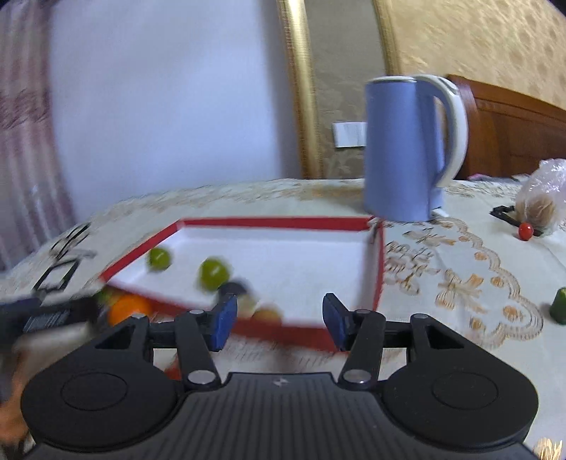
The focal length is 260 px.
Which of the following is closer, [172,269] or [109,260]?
[172,269]

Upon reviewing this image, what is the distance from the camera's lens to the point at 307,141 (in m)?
0.879

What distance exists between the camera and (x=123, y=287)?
24.9cm

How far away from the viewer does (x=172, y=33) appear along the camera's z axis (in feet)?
2.613

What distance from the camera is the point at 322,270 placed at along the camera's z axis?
29.7 cm

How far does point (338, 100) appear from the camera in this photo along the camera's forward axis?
2.718ft

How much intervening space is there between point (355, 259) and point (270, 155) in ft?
2.596

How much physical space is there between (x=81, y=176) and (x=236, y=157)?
83.1 cm

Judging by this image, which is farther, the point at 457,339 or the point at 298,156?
the point at 298,156

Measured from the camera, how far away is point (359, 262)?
30.0 cm

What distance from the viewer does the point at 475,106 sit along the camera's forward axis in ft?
2.463

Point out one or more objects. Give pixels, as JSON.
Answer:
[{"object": "box", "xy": [378, 268]}, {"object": "small brown fruit", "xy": [267, 314]}]

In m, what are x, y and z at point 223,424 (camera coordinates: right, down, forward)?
(-0.011, 0.037, 0.042)

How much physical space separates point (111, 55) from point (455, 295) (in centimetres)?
142.2

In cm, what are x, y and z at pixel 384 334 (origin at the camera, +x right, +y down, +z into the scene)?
(3.4, 3.1, 7.6)

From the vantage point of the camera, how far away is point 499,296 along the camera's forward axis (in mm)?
199

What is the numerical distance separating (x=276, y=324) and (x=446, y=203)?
43.7 centimetres

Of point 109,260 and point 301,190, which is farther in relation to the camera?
point 301,190
